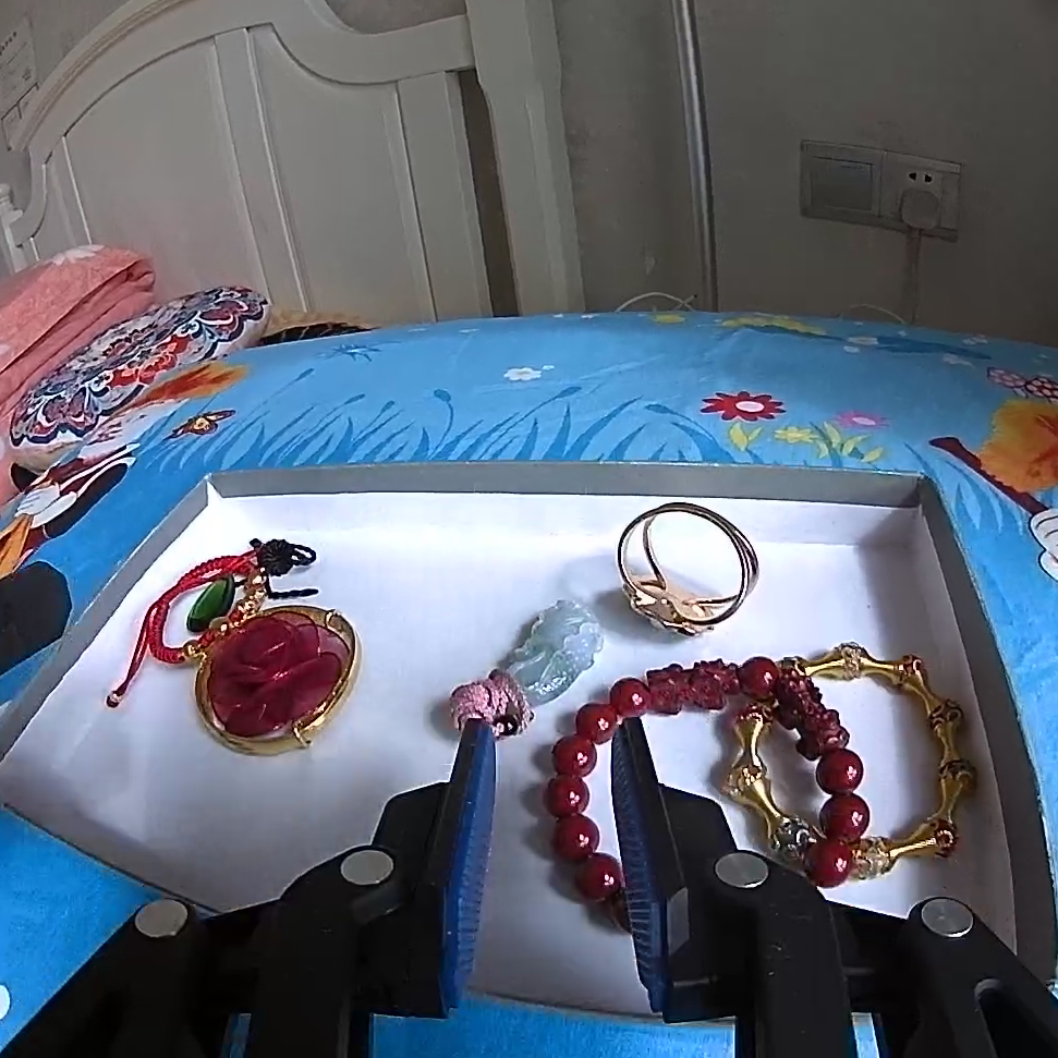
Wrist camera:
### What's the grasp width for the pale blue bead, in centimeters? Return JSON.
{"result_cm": 2.1}

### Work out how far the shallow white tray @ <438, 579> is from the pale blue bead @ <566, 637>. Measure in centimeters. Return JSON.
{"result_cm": 6.4}

